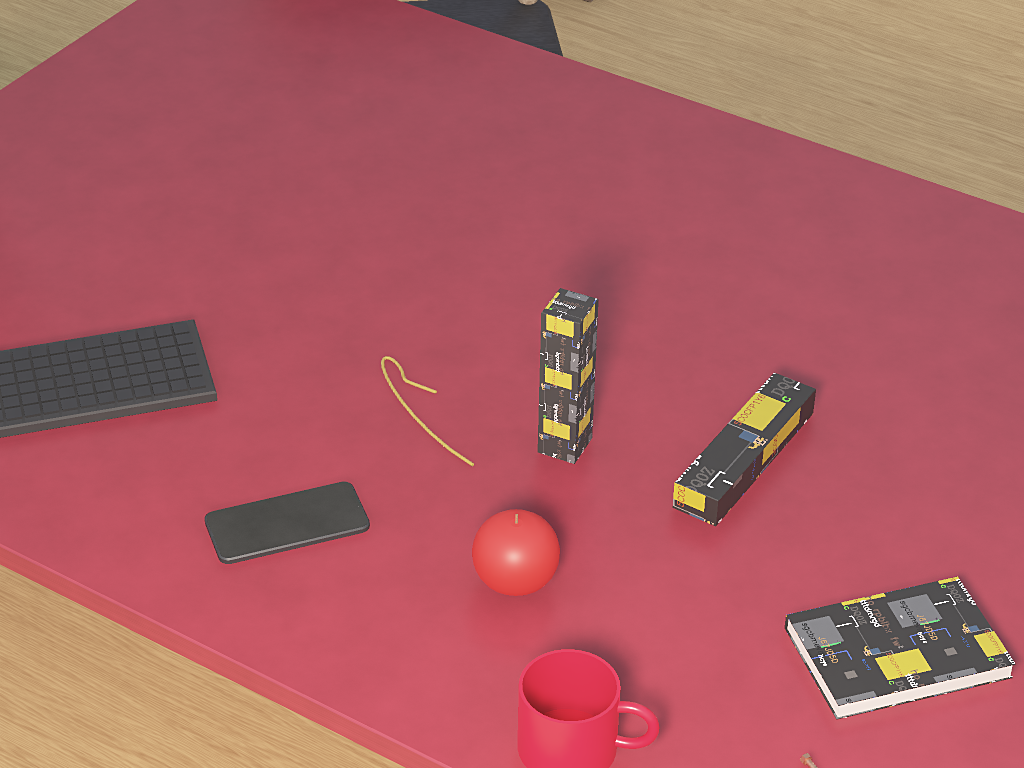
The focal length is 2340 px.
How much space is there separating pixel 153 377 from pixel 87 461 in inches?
5.05

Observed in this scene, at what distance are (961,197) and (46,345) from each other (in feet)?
3.518

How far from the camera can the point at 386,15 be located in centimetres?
306.1

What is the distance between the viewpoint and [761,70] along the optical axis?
4151 mm

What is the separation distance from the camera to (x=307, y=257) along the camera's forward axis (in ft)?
8.677

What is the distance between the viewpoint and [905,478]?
236.6 centimetres

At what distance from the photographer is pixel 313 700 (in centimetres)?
212.1

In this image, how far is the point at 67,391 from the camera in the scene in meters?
2.429

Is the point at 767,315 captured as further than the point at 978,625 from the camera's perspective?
Yes

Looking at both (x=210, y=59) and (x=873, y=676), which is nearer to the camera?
(x=873, y=676)

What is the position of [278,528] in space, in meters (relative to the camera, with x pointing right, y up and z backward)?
(-0.228, -0.141, -2.284)

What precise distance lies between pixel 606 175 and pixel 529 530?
0.712 m

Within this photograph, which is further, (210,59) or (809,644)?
(210,59)

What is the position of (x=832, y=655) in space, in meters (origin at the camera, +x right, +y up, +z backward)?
(0.294, -0.249, -2.146)

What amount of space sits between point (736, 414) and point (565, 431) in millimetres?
179

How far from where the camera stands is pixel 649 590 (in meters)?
2.236

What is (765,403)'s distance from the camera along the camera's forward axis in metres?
2.400

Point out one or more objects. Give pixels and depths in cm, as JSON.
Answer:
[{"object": "box", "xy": [567, 375], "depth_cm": 230.8}, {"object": "book", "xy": [898, 647], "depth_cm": 215.5}]
